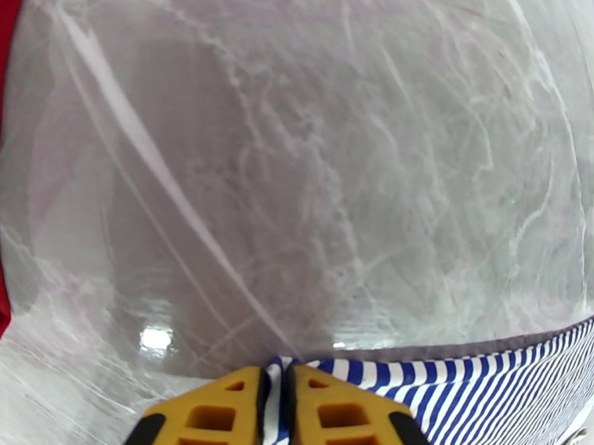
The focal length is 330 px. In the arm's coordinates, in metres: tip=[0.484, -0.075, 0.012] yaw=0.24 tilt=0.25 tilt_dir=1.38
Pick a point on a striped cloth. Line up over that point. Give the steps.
Striped cloth: pixel (522, 396)
Where the gripper would land: (284, 367)
Offset right in the image ≈ 0.143 m
Offset up in the image ≈ -0.064 m
Image right, in the arm's axes = (cos(yaw), sin(yaw)) = (cos(0.24), sin(0.24)) = (0.971, 0.238)
Image up, in the arm's axes = (-sin(yaw), cos(yaw)) = (-0.238, 0.971)
Move = offset right × image right + offset up × image up = 0.143 × (0.971, 0.238) + (-0.064) × (-0.238, 0.971) = (0.154, -0.028) m
Target = tip + move = (0.484, -0.075) + (0.154, -0.028) = (0.638, -0.103) m
Length of the move = √(0.154² + (-0.028)²) = 0.157 m
Lined up before moving (within 0.02 m)? 0.157 ≥ 0.02, so no
